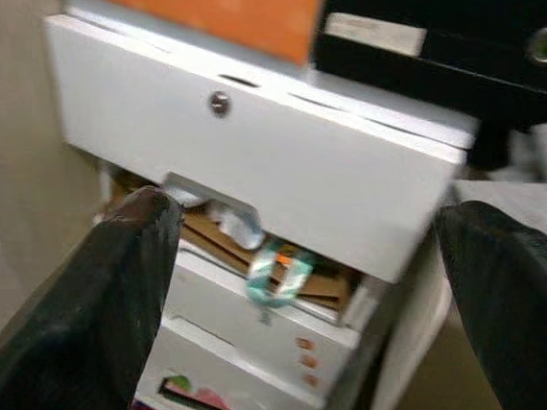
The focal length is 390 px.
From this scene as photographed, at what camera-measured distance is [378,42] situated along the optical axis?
296 mm

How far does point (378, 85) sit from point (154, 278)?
0.285m

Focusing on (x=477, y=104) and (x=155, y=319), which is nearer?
(x=155, y=319)

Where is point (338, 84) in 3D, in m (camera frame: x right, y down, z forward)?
(0.056, -0.103, 0.332)

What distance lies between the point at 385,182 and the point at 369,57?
0.107 m

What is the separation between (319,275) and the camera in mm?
476

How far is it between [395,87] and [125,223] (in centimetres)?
28.7

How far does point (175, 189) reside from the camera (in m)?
0.482

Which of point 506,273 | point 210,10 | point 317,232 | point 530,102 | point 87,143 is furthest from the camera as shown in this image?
point 87,143

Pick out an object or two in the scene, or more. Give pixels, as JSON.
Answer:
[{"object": "teal band", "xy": [277, 270]}]

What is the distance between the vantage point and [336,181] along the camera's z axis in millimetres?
363

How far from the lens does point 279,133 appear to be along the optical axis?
35.9cm

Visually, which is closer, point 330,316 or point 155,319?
point 155,319

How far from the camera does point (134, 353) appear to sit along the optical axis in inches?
2.86

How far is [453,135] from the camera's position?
30.9 cm

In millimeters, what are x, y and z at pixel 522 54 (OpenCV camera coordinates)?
(170, -103, 261)

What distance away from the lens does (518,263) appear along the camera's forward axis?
68mm

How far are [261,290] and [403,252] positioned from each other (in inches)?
7.87
